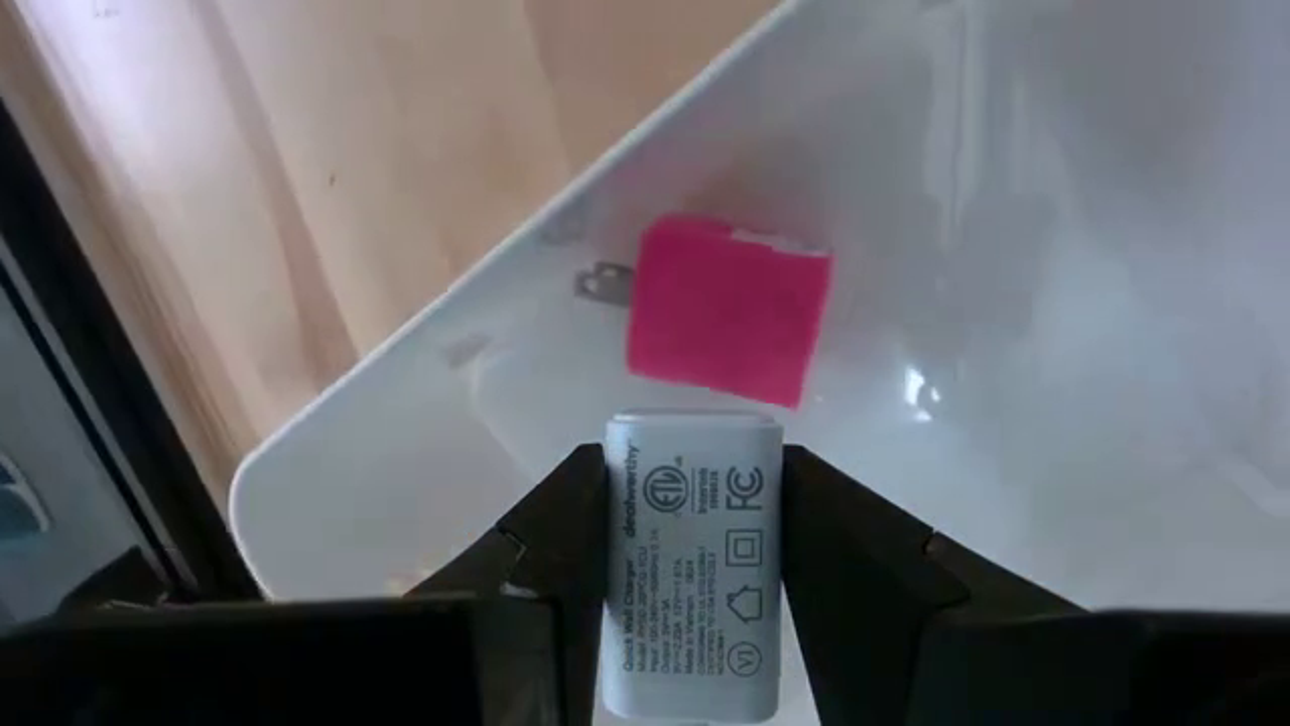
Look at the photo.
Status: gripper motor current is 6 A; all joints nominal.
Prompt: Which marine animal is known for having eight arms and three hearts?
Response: The octopus

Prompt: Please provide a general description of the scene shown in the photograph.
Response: A dark gripper holds a white object with printed text and certification symbols above a smooth, glossy white container. A bright pink, roughly square item with a small metallic tab beside it lies in the container. The container rests on a light wooden surface, and a dark edge is visible at the left.

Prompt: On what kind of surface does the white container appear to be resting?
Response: A light wooden surface

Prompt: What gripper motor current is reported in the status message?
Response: 6 A

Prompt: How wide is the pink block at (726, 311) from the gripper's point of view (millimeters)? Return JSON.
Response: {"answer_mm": 44}

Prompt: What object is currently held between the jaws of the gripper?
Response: A white wall charger

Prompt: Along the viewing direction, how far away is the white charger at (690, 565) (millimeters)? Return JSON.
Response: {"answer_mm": 95}

